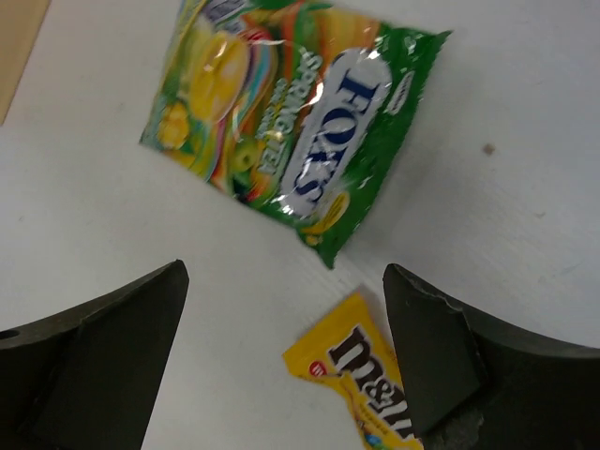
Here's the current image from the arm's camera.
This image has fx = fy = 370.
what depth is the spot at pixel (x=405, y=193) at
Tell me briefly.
212mm or so.
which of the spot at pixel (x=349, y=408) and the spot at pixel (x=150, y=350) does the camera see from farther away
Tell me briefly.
The spot at pixel (x=349, y=408) is the farther one.
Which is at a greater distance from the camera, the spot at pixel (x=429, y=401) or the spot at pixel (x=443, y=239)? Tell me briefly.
The spot at pixel (x=443, y=239) is the more distant one.
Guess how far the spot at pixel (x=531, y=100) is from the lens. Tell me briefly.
185mm, roughly.
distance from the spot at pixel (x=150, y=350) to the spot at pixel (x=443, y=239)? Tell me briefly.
They're about 163mm apart.
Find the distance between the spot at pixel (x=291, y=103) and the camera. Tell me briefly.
I'd estimate 202mm.
